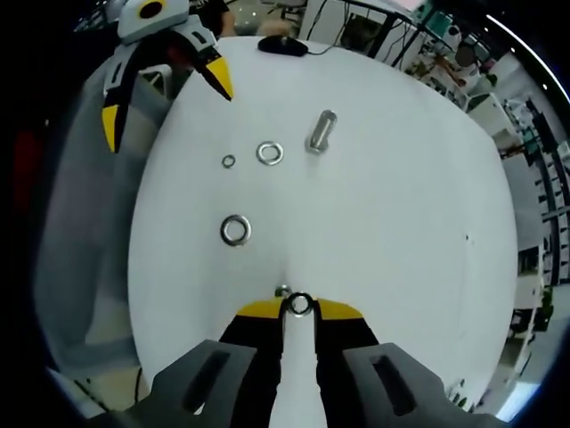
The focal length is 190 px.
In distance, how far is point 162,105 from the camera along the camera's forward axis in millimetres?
224

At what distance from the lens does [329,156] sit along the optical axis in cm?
24.7

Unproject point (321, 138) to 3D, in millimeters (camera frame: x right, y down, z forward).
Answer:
(36, -98, 217)

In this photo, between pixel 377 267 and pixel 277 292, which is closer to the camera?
pixel 277 292

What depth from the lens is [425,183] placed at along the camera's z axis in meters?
0.269

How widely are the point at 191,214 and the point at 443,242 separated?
1.282 ft

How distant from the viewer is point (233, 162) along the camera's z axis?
0.741ft

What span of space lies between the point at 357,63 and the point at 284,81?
0.226 meters

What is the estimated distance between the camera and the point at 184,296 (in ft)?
0.604

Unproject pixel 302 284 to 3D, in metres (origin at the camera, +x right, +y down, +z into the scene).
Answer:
(0.012, 0.076, 0.207)

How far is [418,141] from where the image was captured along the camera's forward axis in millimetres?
291

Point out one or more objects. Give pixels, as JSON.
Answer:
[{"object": "small washer", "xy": [300, 304]}]

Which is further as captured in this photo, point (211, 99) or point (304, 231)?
point (211, 99)

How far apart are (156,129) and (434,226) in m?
0.492

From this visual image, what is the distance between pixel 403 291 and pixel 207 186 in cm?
30.0

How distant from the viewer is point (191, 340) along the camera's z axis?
0.172 metres

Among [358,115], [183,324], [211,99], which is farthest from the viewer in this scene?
[358,115]

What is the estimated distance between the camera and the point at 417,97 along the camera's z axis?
13.25 inches
